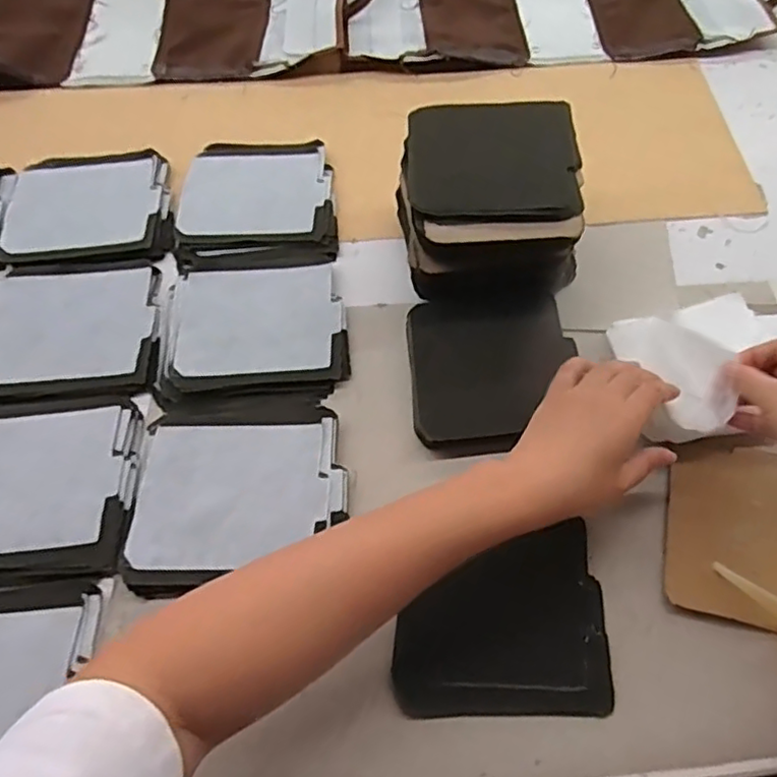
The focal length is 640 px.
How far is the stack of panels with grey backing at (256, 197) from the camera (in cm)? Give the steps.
Endpoints: (174, 214), (336, 214)
Physical size ≈ 15.7 cm
Size in pixels = 336 - 174 = 162 px
Distance from the camera = focal length × physical size / size in pixels = 640 × 15.7 / 162 = 62.0 cm
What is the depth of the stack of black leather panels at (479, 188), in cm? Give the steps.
Endpoints: (489, 104), (489, 293)
Physical size ≈ 16.5 cm
Size in pixels = 293 - 104 = 189 px
Distance from the camera = focal length × physical size / size in pixels = 640 × 16.5 / 189 = 55.9 cm
